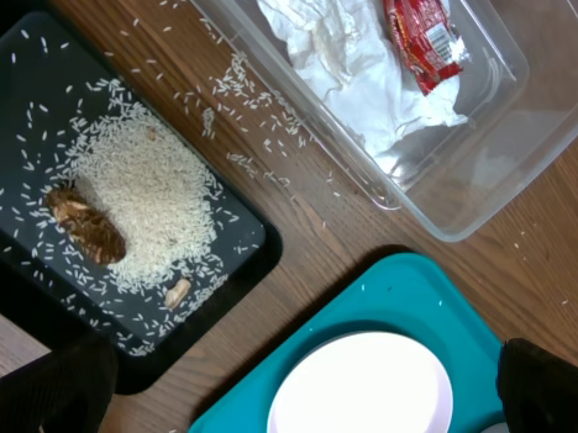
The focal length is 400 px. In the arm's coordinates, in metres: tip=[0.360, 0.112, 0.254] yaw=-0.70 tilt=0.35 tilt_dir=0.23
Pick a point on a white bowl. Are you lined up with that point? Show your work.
White bowl: at (366, 385)
Spot straight below the gripper: (244, 199)
Gap right in the image ~ 0.115 m
Gap up in the image ~ -0.188 m
Image right, in the arm's axes = (cos(yaw), sin(yaw)) = (cos(-0.70), sin(-0.70)) = (0.765, -0.644)
Image up, in the arm's axes = (-sin(yaw), cos(yaw)) = (0.644, 0.765)
Move = gap right * image right + gap up * image up = 0.115 * (0.765, -0.644) + (-0.188) * (0.644, 0.765) = (-0.033, -0.218) m
New position = tip + move = (0.360, 0.112) + (-0.033, -0.218) = (0.327, -0.106) m
Distance to move = sqrt((-0.033)**2 + (-0.218)**2) = 0.220 m
Lined up (within 0.02 m)? 0.220 >= 0.02, so no
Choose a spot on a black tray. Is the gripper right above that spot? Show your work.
Black tray: at (53, 307)
Spot straight below the gripper: (244, 199)
Gap right in the image ~ -0.156 m
Gap up in the image ~ -0.085 m
Image right, in the arm's axes = (cos(yaw), sin(yaw)) = (cos(-0.70), sin(-0.70)) = (0.765, -0.644)
Image up, in the arm's axes = (-sin(yaw), cos(yaw)) = (0.644, 0.765)
Move = gap right * image right + gap up * image up = -0.156 * (0.765, -0.644) + (-0.085) * (0.644, 0.765) = (-0.174, 0.035) m
New position = tip + move = (0.360, 0.112) + (-0.174, 0.035) = (0.186, 0.147) m
Distance to move = sqrt((-0.174)**2 + 0.035**2) = 0.177 m
Lined up (within 0.02 m)? 0.177 >= 0.02, so no
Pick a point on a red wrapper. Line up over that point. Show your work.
Red wrapper: at (421, 31)
Spot straight below the gripper: (244, 199)
Gap right in the image ~ 0.140 m
Gap up in the image ~ 0.138 m
Image right, in the arm's axes = (cos(yaw), sin(yaw)) = (cos(-0.70), sin(-0.70)) = (0.765, -0.644)
Image up, in the arm's axes = (-sin(yaw), cos(yaw)) = (0.644, 0.765)
Move = gap right * image right + gap up * image up = 0.140 * (0.765, -0.644) + 0.138 * (0.644, 0.765) = (0.196, 0.015) m
New position = tip + move = (0.360, 0.112) + (0.196, 0.015) = (0.556, 0.127) m
Distance to move = sqrt(0.196**2 + 0.015**2) = 0.197 m
Lined up before moving (within 0.02 m)? 0.197 >= 0.02, so no
